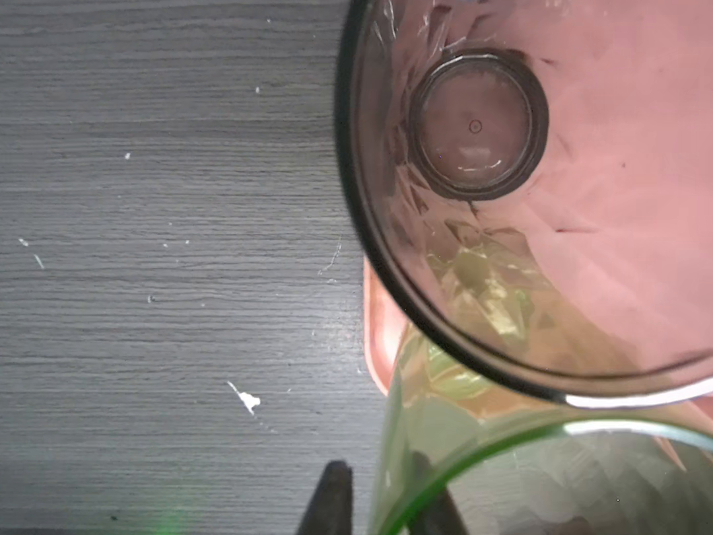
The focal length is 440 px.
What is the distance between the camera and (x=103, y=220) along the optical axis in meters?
0.219

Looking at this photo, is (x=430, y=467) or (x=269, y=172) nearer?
(x=430, y=467)

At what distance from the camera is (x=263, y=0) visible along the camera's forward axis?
0.615 ft

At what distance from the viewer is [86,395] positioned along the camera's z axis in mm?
245

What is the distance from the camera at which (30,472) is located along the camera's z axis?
10.25 inches

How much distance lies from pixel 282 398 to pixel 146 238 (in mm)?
101

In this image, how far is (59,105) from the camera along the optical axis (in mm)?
206

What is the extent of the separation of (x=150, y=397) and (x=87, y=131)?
0.422ft

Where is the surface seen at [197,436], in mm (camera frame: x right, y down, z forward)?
(-84, 83, 247)

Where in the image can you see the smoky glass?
[647, 131]

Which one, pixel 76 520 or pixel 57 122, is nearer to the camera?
pixel 57 122

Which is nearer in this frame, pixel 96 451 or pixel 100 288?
pixel 100 288

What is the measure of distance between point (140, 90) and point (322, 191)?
9.2 centimetres

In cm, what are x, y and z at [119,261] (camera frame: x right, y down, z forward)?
(-11.5, -0.4, 22.4)

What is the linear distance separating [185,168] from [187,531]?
0.623ft

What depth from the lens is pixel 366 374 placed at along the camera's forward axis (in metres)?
0.230

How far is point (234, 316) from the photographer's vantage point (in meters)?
0.227

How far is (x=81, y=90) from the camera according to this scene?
0.203 metres
